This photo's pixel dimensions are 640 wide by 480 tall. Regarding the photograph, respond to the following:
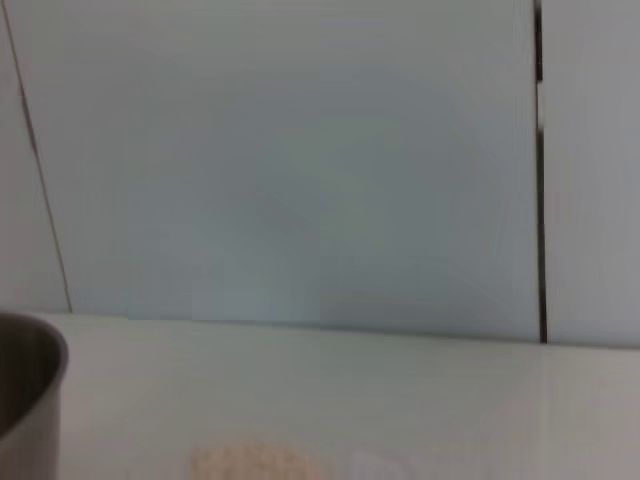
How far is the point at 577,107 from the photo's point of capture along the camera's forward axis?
34.9cm

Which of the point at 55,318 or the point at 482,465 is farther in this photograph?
the point at 55,318

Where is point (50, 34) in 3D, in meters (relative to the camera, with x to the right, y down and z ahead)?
(-0.212, -0.159, 0.469)

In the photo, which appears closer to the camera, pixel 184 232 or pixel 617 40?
pixel 617 40

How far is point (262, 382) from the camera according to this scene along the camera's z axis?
1.317ft

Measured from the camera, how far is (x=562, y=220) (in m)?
0.37

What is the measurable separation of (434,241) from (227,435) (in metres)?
0.18

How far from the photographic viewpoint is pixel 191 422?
36.6 cm

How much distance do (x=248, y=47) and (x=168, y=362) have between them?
0.23 metres

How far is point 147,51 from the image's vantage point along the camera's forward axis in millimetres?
438

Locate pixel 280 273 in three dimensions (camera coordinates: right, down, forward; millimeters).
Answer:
(-35, 24, 456)

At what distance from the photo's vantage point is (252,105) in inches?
16.50

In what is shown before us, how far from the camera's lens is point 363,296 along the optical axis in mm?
438

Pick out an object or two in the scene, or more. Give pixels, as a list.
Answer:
- rice [255, 462]

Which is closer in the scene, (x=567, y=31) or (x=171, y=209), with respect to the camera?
(x=567, y=31)

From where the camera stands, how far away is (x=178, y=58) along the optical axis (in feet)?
1.41

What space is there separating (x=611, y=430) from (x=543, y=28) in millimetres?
222

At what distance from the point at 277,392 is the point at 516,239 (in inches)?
7.12
